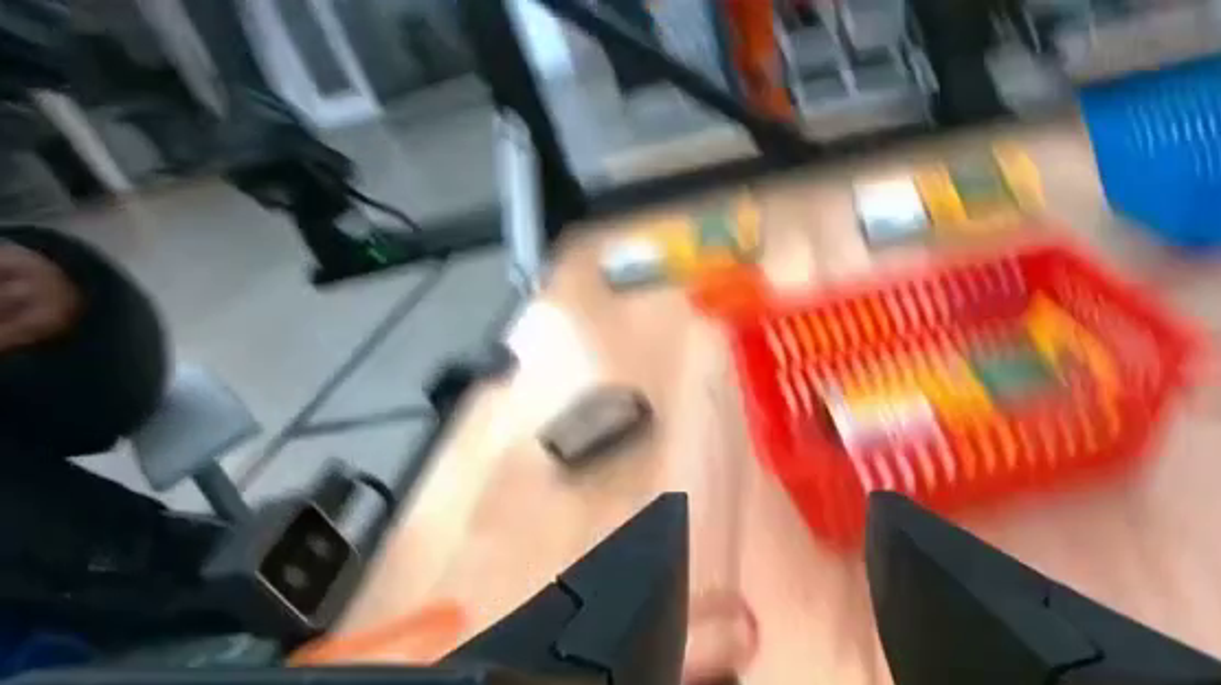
**Question:** Where along the depth axis is the red basket, counting from the camera? (in centimetres)
**Answer:** The camera is separated from the red basket by 24 centimetres.

**Question:** Tell me the width of the red basket in the real world. (in centimetres)
**Answer:** The physical width of the red basket comes out to 15 centimetres.

